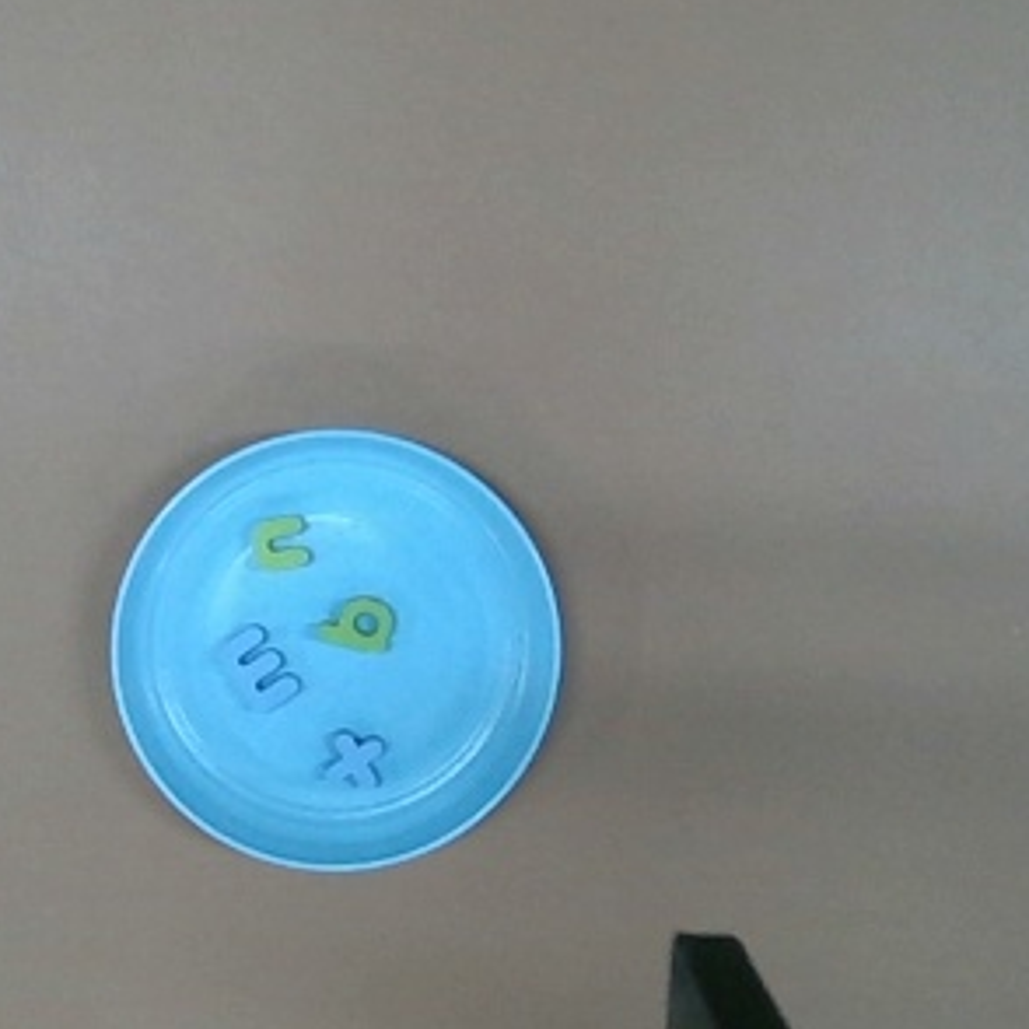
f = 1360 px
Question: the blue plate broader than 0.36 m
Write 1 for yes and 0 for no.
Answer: 0

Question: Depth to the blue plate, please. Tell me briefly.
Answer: The camera is 0.623 m from the blue plate.

